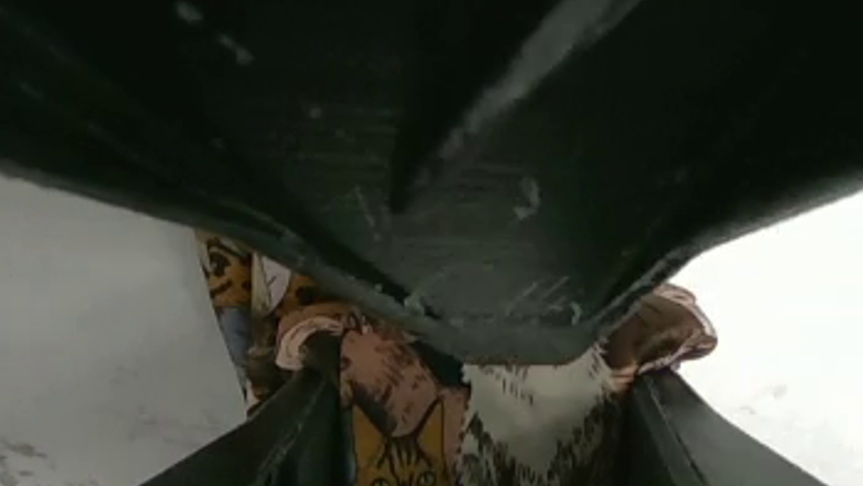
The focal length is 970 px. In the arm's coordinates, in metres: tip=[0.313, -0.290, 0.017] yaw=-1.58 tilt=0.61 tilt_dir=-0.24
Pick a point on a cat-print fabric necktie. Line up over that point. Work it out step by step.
Cat-print fabric necktie: pixel (479, 460)
Going straight down, the gripper lands at: (486, 362)
Error right in the picture: about -0.005 m
Error up in the picture: about 0.001 m
Picture right, in the arm's axes = (cos(yaw), sin(yaw)) = (cos(-1.58), sin(-1.58)) = (-0.009, -1.000)
Picture up, in the arm's axes = (-sin(yaw), cos(yaw)) = (1.000, -0.009)
Move = error right * picture right + error up * picture up = -0.005 * (-0.009, -1.000) + 0.001 * (1.000, -0.009) = (0.001, 0.005) m
Target = tip + move = (0.313, -0.290) + (0.001, 0.005) = (0.314, -0.285) m
Length of the move = sqrt(0.001^2 + 0.005^2) = 0.005 m
Lined up before the move (within 0.02 m)? 0.005 < 0.02, so yes
